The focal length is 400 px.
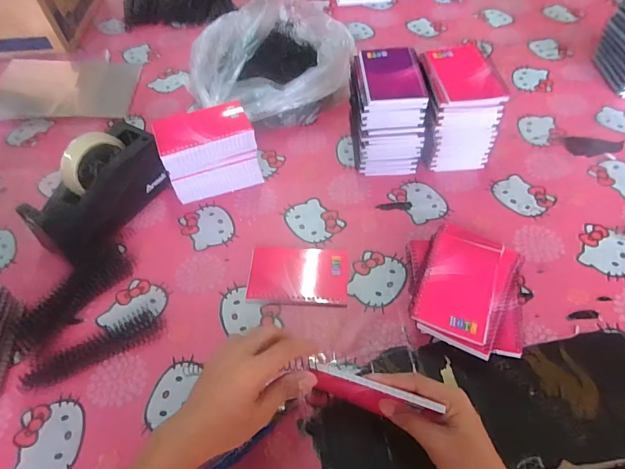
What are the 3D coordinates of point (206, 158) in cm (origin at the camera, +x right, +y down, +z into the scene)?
(-15.2, -10.9, 57.0)

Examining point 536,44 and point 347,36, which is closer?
point 347,36

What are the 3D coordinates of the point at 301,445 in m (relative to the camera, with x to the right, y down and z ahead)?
(-0.012, 0.221, 0.412)

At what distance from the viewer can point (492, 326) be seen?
44.8 cm

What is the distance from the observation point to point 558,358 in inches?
18.11

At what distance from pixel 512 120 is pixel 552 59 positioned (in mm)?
249

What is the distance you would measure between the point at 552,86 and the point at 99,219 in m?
0.831

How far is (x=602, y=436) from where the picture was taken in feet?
1.371

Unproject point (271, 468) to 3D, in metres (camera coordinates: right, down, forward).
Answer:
(-0.042, 0.239, 0.400)

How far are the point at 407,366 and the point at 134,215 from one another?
44.5 centimetres

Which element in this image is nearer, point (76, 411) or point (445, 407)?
point (445, 407)

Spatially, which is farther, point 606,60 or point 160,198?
point 606,60

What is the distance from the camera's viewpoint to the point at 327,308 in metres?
0.507

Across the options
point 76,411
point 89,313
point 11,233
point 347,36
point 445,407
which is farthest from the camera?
point 347,36

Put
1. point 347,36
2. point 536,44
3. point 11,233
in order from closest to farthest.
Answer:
1. point 11,233
2. point 347,36
3. point 536,44

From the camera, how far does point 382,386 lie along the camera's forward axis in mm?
370

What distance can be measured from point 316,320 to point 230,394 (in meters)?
0.177

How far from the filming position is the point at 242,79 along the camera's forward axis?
686mm

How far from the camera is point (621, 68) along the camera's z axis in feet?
2.423

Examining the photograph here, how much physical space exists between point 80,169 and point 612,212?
0.759m

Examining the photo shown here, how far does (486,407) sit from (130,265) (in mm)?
483

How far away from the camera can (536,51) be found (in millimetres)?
852

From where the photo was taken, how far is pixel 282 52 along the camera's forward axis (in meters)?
0.709
